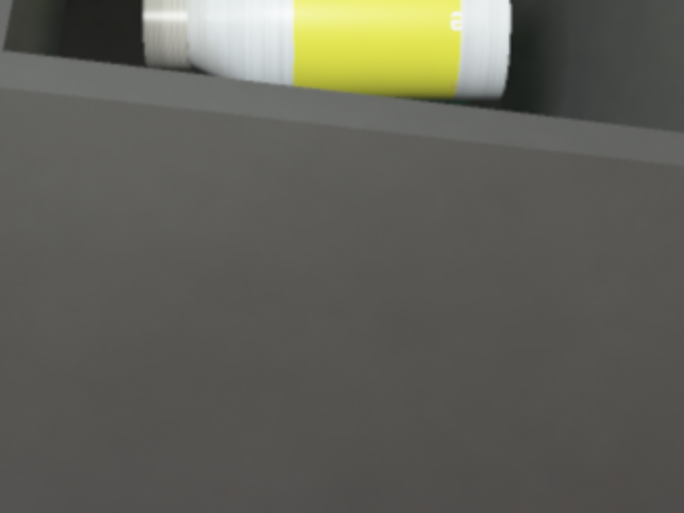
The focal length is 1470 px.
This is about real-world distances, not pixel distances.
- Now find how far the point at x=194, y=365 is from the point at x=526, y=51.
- approximately 27 centimeters
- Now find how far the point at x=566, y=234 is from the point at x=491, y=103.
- approximately 28 centimeters
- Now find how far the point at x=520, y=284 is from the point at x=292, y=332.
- approximately 5 centimeters
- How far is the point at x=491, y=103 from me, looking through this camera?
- approximately 60 centimeters
